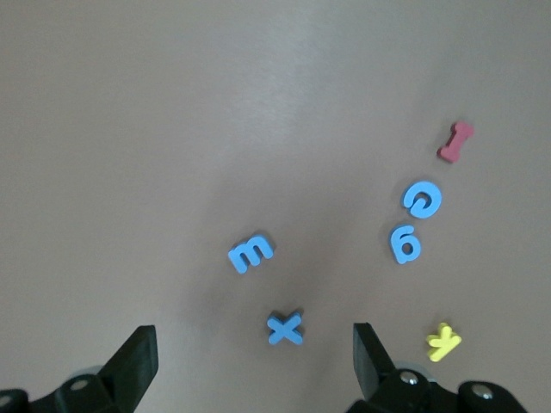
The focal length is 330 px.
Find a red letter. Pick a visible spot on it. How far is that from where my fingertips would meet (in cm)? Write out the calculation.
Where the fingertips would meet: pixel (255, 329), depth ≈ 16.4 cm
Red letter: pixel (455, 142), depth ≈ 28.0 cm
Ahead = object depth − fingertip depth = 28.0 − 16.4 = 11.6 cm
Right of the fingertips ≈ 16.2 cm
Down from the fingertips ≈ -11.5 cm
Total distance = √(ahead² + right² + down²) = √(11.6² + 16.2² + (-11.5)²) = 23.0 cm
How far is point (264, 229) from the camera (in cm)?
30.0
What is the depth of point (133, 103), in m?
0.28
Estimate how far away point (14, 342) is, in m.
0.32
